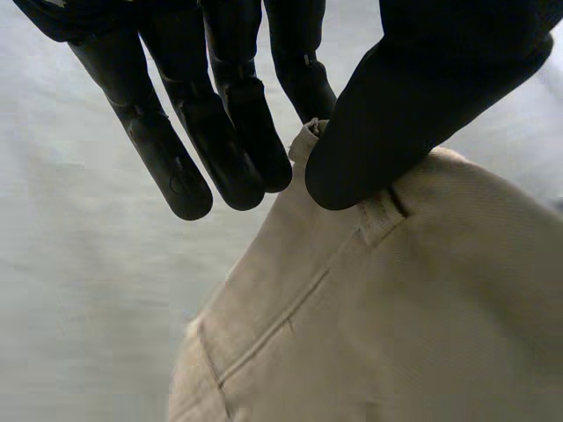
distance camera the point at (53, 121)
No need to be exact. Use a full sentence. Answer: From where the picture was taken, the point at (53, 121) is about 23 in away.
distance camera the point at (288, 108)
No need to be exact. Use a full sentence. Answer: From where the picture was taken, the point at (288, 108) is about 35 in away.
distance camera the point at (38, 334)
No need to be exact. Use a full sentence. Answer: From where the picture was taken, the point at (38, 334) is about 18 in away.
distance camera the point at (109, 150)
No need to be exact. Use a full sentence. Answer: From where the picture was taken, the point at (109, 150) is about 24 in away.
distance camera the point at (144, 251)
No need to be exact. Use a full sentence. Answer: From where the picture was taken, the point at (144, 251) is about 22 in away.
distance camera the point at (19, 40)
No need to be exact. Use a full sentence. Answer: From where the picture was taken, the point at (19, 40) is about 25 in away.
